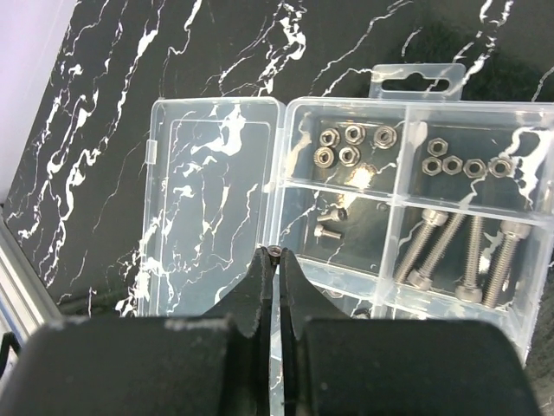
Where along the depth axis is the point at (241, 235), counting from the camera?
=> 0.256 meters.
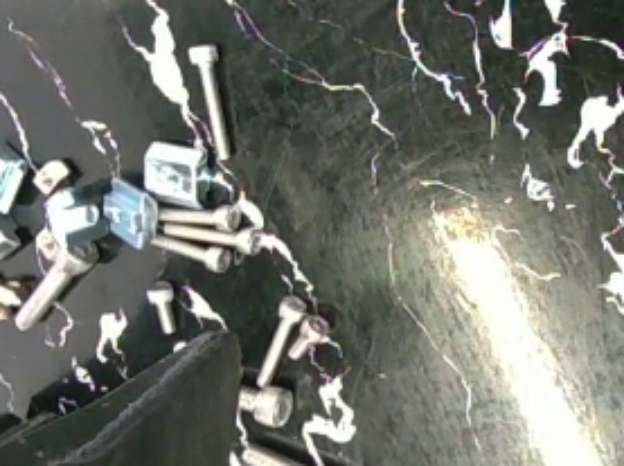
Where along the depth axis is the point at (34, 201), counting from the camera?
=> 0.330 meters.
